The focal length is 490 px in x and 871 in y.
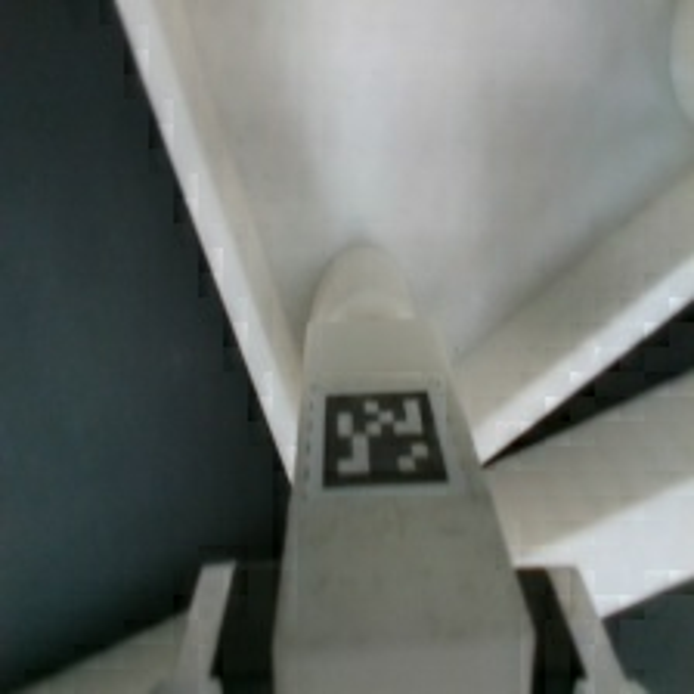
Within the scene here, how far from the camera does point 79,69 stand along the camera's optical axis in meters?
0.135

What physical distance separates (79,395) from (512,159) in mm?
140

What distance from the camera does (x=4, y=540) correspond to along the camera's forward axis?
166 mm

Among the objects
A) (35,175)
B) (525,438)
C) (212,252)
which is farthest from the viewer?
(525,438)

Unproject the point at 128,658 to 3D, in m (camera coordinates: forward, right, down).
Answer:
(0.167, -0.076, 0.061)

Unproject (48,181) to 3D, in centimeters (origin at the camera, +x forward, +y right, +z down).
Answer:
(14.1, -8.7, -2.6)

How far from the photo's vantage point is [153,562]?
17.0 centimetres

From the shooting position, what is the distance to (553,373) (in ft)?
0.432

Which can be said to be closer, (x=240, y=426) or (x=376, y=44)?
(x=376, y=44)

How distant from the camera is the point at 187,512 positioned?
0.547ft

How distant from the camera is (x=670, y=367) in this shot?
0.164m

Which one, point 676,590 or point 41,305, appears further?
point 676,590

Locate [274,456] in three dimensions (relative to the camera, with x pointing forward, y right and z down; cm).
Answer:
(16.4, -2.6, 2.2)

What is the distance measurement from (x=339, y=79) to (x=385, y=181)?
2.1 centimetres

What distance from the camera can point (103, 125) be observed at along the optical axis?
0.455 feet

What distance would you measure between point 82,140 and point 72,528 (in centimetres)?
7.5

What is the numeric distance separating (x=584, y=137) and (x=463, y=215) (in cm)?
3.7

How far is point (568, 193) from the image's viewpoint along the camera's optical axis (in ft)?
0.485

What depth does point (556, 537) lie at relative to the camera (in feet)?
0.492

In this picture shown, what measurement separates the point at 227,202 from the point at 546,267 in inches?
3.80

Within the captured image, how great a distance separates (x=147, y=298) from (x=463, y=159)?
0.098 metres

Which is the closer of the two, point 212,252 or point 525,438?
point 212,252

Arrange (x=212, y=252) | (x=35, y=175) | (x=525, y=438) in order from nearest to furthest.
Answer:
(x=212, y=252) → (x=35, y=175) → (x=525, y=438)
